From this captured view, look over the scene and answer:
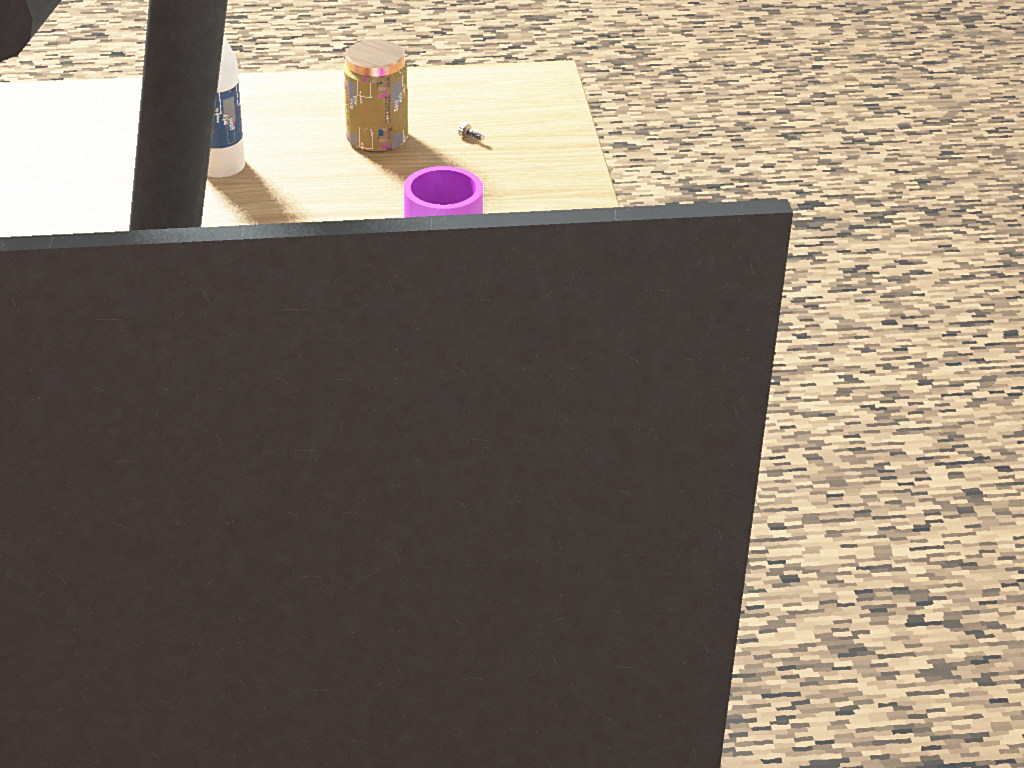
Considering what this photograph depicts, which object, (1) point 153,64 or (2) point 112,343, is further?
(1) point 153,64

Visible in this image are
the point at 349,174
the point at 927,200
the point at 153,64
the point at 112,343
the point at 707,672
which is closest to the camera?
the point at 112,343

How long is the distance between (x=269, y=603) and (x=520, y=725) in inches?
11.71

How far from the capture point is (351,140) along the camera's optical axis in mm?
2352

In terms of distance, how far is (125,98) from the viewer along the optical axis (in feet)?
8.023

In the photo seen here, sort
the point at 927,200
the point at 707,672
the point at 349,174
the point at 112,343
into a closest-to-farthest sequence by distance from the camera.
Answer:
1. the point at 112,343
2. the point at 707,672
3. the point at 349,174
4. the point at 927,200

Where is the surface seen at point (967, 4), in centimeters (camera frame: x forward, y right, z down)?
(461.1, 109.9, -91.6)

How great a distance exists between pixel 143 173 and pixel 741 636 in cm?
145.1

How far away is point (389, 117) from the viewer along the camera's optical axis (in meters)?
2.320

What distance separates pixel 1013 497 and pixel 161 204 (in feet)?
6.066

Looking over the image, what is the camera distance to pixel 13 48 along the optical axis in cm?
155.8

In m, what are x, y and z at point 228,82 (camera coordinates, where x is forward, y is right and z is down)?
(2.231, -0.331, -0.352)

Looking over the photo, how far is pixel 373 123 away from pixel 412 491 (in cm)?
78.8

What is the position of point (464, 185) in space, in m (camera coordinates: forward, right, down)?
(2.236, -0.056, -0.232)

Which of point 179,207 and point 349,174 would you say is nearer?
point 179,207

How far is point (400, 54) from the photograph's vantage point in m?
2.302

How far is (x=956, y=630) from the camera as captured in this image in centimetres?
293.3

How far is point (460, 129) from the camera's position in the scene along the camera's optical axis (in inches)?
93.48

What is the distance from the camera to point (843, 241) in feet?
12.405

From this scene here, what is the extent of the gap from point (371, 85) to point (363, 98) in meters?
0.022

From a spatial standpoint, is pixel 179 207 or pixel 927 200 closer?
pixel 179 207

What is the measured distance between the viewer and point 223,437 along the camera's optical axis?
1591 millimetres

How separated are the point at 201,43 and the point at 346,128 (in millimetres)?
673
